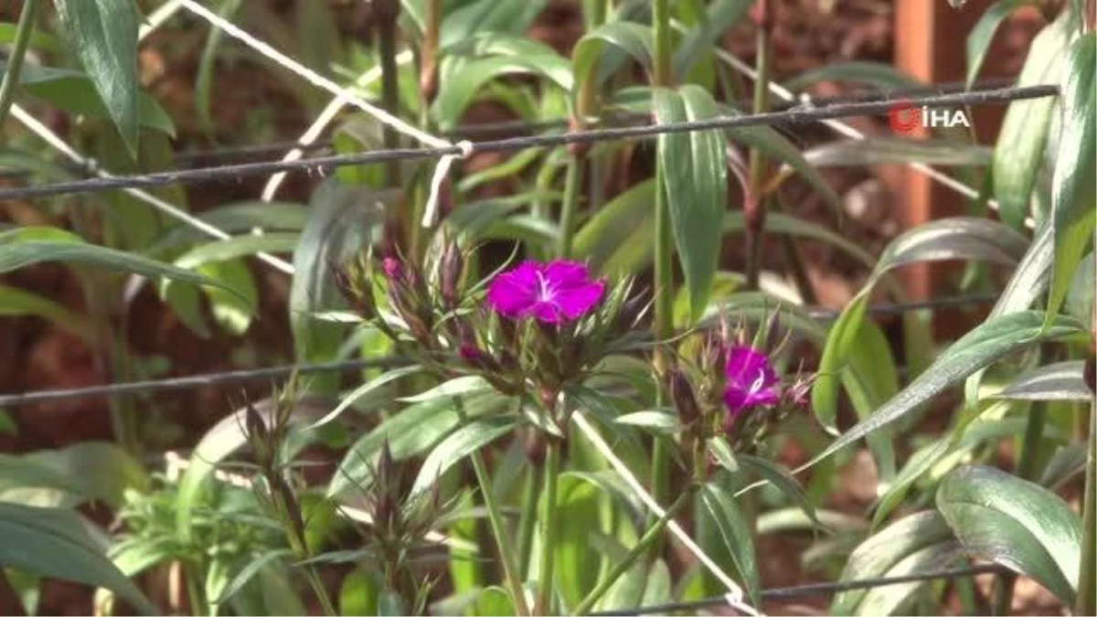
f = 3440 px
Query: Which sits further from the lens, the green leaf @ (960, 366) or the white wire @ (133, 192)? Return JSON.
Result: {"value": "white wire"}
Query: Measure the width of the narrow pointed leaf @ (692, 186) from the image. (Unit: inches) Return JSON.
Result: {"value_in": 0.7}
Query: Estimate the true distance between the white string knot @ (440, 178) and the black wire @ (812, 590). (Unit: inches) Return JSON.
Result: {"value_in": 6.5}
Query: I'd like the real length of the white string knot @ (440, 178), please. (Unit: inches) Return JSON.
Result: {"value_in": 0.9}
